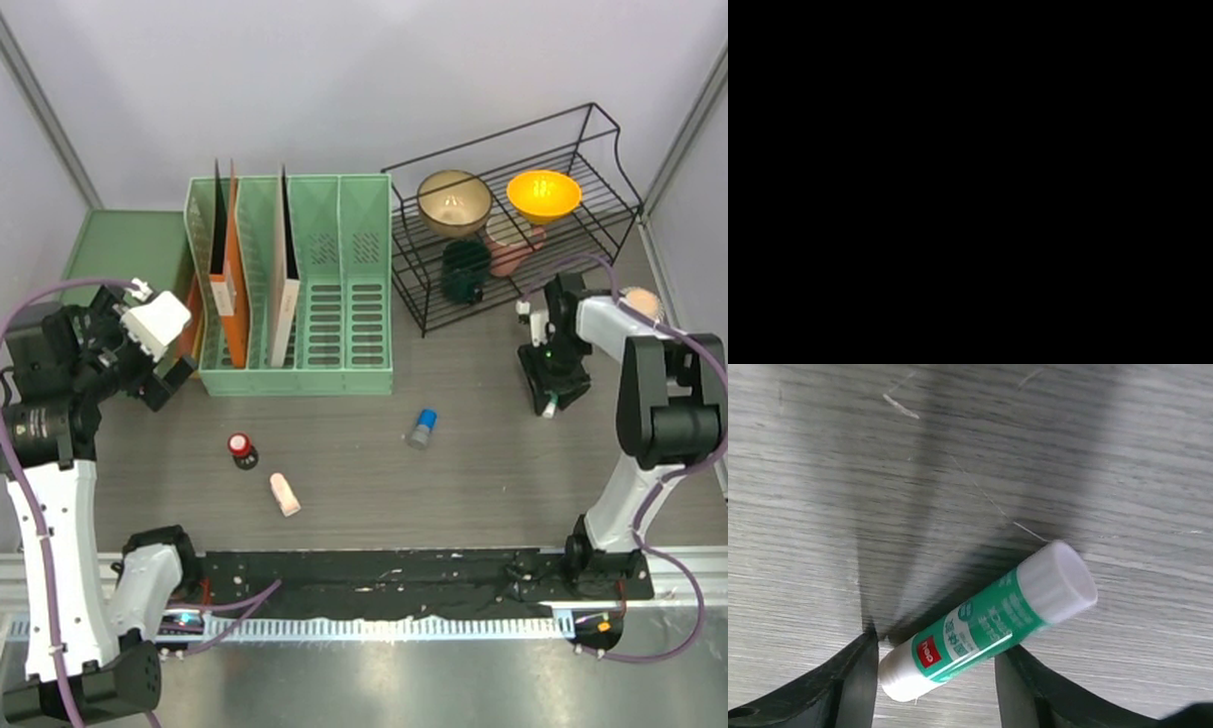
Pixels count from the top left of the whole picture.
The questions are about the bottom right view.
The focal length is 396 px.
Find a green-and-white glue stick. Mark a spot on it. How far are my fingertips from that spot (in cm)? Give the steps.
Where the fingertips would meet: pixel (937, 642), depth ~ 14.9 cm
Green-and-white glue stick: pixel (988, 619), depth ~ 11.6 cm
Ahead = object depth - fingertip depth = 11.6 - 14.9 = -3.3 cm
Right of the fingertips ~ 1.6 cm
Down from the fingertips ~ -1.1 cm
Total distance = sqrt(ahead**2 + right**2 + down**2) = sqrt((-3.3)**2 + 1.6**2 + (-1.1)**2) = 3.8 cm
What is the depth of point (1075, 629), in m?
0.142
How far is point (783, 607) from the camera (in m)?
0.137
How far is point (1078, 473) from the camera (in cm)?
9.3
